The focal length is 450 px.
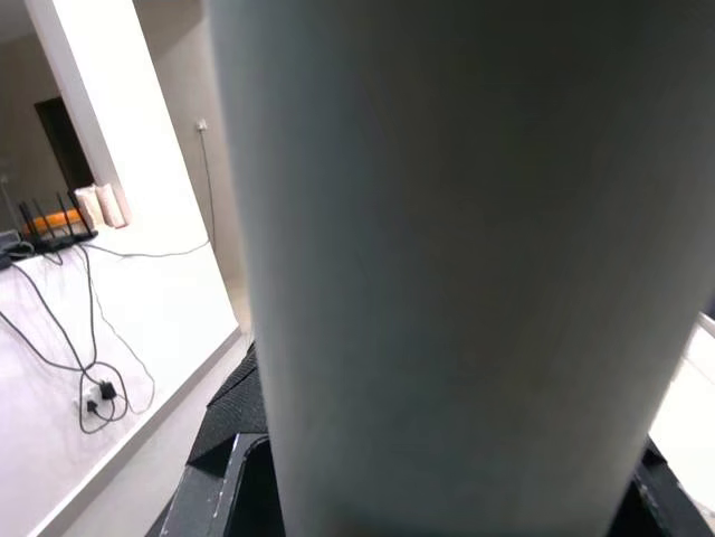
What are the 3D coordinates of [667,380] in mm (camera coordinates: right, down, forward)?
(41, 15, 59)

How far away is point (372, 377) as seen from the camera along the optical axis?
2.14 inches

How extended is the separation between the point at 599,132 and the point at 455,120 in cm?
1.4

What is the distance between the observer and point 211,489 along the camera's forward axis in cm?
6.3

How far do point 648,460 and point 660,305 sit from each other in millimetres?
30

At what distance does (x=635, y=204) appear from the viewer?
0.046 metres

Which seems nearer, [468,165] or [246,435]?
[468,165]

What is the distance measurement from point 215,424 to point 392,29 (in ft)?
0.198

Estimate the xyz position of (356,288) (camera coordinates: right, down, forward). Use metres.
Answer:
(0.000, 0.003, 0.051)

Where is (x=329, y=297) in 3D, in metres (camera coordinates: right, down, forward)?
(-0.003, 0.004, 0.052)

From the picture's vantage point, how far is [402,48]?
0.043 meters

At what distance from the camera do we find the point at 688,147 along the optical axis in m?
0.045

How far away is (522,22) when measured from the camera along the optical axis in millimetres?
42

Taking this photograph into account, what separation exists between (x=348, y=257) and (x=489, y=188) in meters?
0.017

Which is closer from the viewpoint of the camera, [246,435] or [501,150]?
[501,150]

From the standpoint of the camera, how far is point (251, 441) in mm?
66

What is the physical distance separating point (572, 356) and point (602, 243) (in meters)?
0.013

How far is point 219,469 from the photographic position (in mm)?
65

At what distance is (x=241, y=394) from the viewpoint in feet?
0.247

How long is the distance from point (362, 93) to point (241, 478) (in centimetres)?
5.3
